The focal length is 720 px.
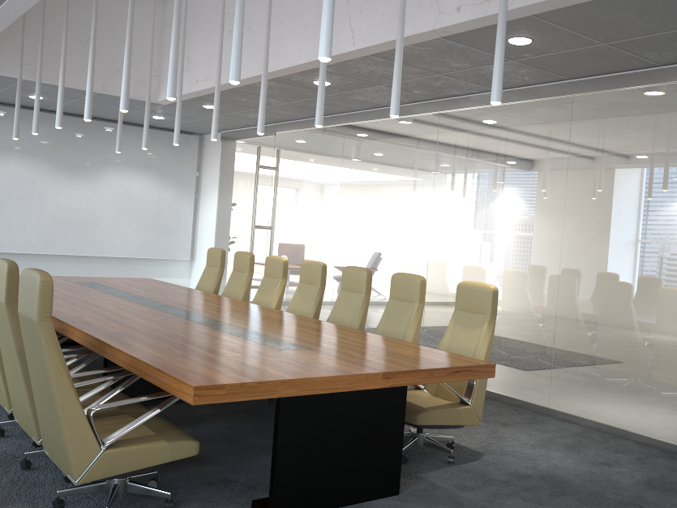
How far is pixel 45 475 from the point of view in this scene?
482 cm

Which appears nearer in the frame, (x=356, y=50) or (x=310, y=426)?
(x=310, y=426)

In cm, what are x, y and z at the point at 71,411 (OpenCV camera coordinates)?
(-143, 85, 393)

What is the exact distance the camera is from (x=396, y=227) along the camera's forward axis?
377 inches

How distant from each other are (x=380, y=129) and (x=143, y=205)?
588cm

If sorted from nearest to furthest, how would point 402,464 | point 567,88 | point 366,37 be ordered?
point 402,464 → point 366,37 → point 567,88

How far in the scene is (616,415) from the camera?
683cm

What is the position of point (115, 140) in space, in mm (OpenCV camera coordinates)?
(-4133, -2101, 13458)

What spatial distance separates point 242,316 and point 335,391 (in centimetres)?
265

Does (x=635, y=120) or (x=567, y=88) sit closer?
(x=635, y=120)

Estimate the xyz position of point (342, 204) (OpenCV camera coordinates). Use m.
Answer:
(0.06, -0.73, 10.58)

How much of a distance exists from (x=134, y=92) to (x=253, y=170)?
111 inches

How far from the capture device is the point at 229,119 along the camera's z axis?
39.9ft

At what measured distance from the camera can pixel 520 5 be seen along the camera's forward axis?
17.1 ft

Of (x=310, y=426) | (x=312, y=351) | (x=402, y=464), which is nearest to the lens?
(x=310, y=426)

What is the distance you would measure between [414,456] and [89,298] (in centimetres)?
366

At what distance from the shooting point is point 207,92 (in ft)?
31.8

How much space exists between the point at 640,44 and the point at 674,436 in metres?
3.45

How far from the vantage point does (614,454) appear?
6.21 metres

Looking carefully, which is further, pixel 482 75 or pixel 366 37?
pixel 482 75

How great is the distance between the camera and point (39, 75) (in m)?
8.56

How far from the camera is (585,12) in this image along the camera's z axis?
5252 mm

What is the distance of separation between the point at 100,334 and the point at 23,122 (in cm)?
876
